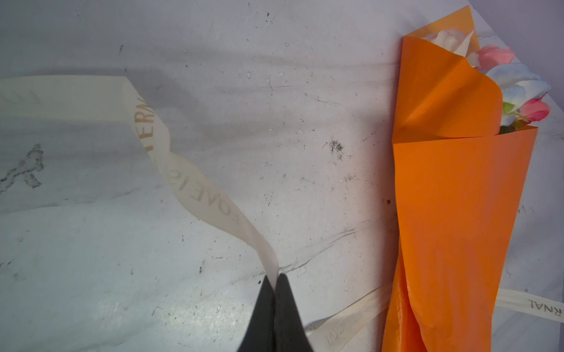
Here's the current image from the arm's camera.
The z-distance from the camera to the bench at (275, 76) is 0.192 m.
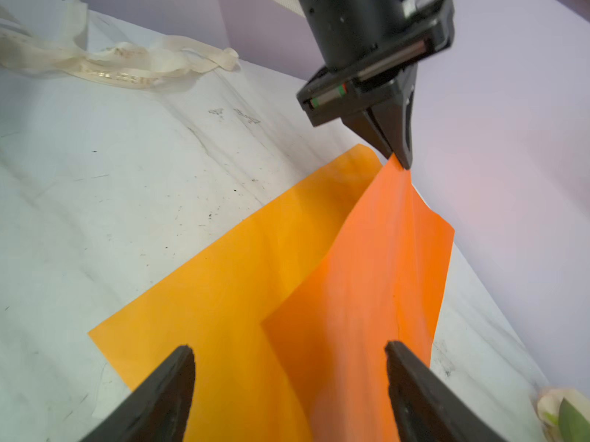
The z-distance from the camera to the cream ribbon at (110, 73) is 0.289 m.
